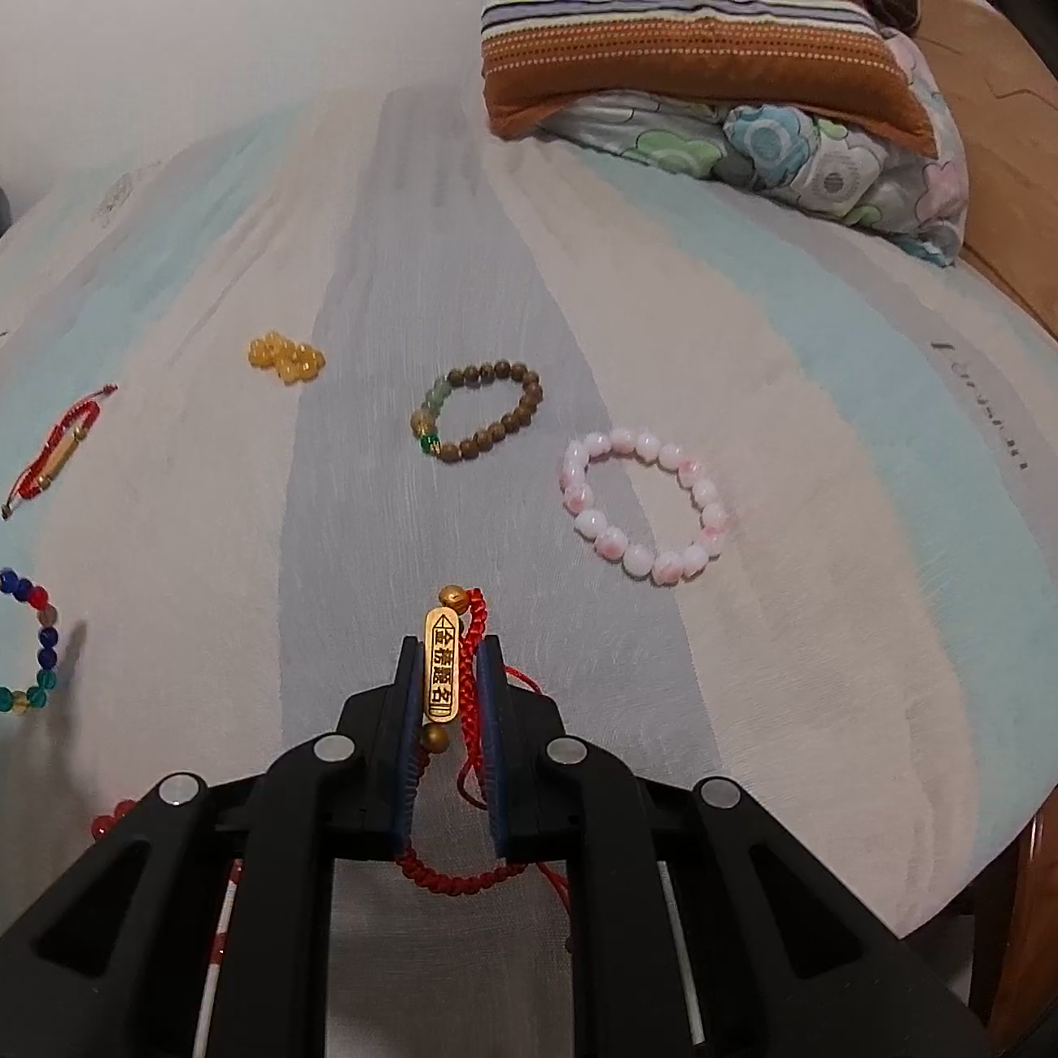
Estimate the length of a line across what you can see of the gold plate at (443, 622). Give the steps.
Physical size ≈ 2.9 cm
Edges: (439, 723), (442, 606)
Size in pixels = √((442 − 439)² + (723 − 606)²) = 117 px
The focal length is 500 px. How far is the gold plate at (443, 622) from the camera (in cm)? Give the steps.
Depth = focal length × physical size ÷ size in pixels = 500 × 2.9 ÷ 117 = 12.4 cm
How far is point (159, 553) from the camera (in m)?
0.196
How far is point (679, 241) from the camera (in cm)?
35.2
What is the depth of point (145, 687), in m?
0.163
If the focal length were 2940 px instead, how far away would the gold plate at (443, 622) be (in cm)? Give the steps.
Depth = focal length × physical size ÷ size in pixels = 2940 × 2.9 ÷ 117 = 72.9 cm
